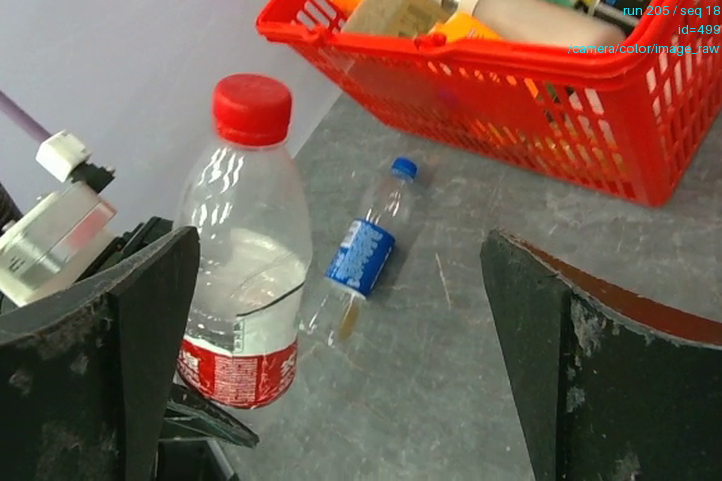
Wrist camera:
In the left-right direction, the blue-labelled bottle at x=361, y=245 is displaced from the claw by 22mm to the right.
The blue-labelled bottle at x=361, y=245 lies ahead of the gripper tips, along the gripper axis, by 212mm.
